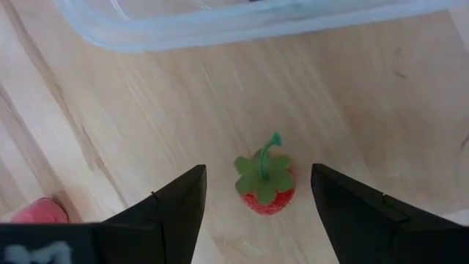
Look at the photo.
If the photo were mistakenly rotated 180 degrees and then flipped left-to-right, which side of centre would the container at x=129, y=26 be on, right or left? Left
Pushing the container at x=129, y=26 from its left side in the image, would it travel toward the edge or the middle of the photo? The middle
